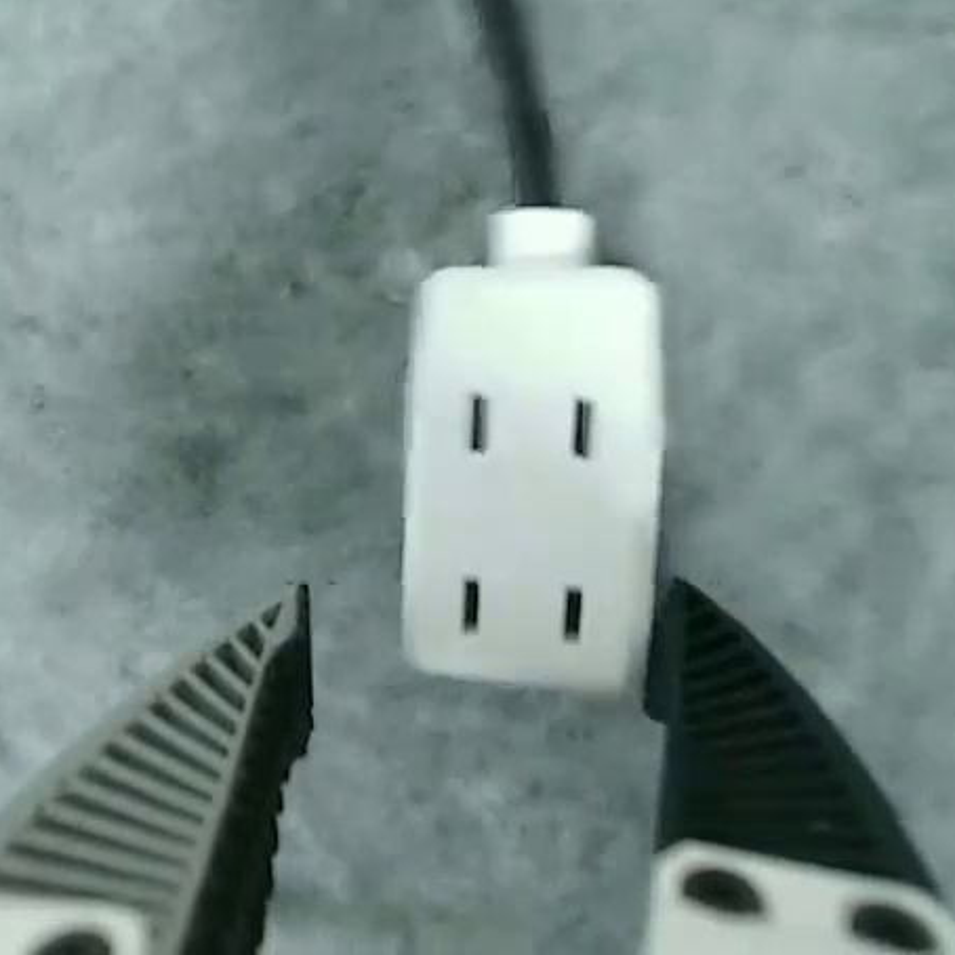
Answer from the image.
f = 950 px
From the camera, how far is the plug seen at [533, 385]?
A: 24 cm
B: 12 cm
B: 12 cm

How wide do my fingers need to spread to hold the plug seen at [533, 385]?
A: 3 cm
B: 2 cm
A: 3 cm

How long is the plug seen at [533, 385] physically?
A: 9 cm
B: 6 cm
B: 6 cm

